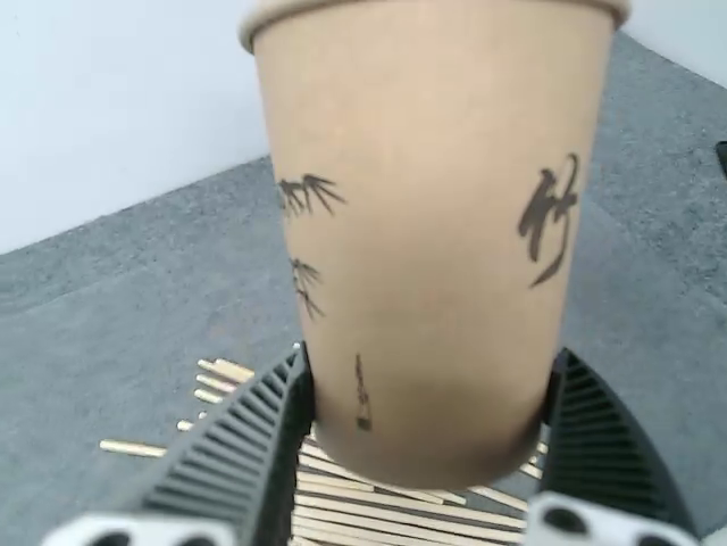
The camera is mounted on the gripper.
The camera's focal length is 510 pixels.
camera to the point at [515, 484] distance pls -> Its depth is about 34.2 centimetres.
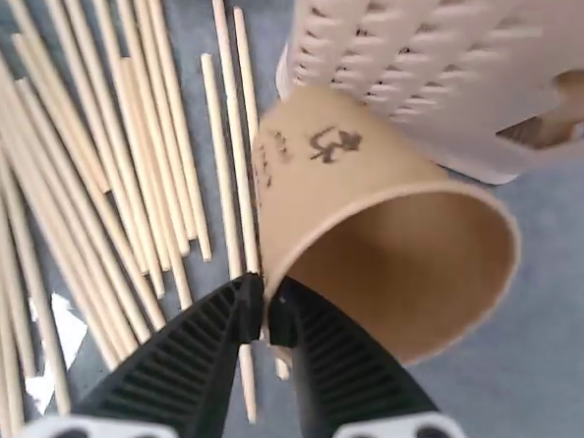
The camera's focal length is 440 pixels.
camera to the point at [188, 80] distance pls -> Its depth is about 23.4 centimetres.
